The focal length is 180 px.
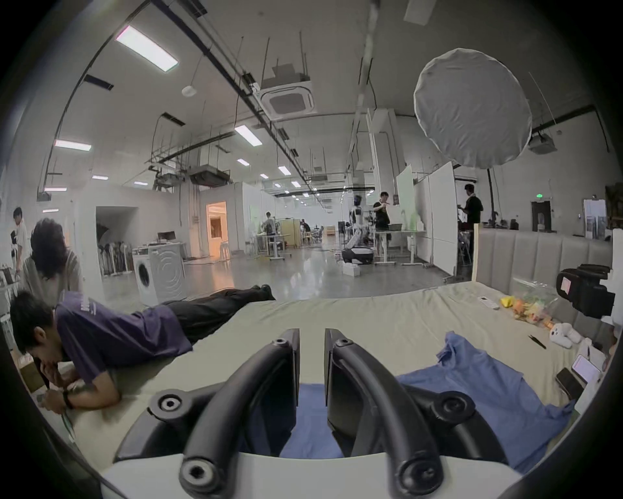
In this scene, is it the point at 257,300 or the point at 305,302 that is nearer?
the point at 305,302

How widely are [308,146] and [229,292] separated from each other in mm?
7585

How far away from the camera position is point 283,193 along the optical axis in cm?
745.8

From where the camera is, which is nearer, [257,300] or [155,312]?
[155,312]

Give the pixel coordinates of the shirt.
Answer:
(488, 388)

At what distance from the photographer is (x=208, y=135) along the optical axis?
4.969 m

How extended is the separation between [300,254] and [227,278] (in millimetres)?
2720

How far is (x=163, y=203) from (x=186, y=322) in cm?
765.1

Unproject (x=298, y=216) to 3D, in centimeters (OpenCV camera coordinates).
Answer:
(-56.8, -138.5, 755.7)

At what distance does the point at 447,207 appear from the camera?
235.4cm

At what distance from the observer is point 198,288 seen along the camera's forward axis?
9.745 feet

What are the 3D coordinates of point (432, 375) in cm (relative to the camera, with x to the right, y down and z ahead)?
(32.9, 33.9, 35.6)

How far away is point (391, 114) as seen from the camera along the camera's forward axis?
514.5 cm

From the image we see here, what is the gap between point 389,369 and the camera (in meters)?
0.424

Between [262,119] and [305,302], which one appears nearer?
[305,302]

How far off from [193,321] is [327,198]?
7254 mm

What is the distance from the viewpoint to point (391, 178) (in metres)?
5.391

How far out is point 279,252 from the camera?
21.275 feet
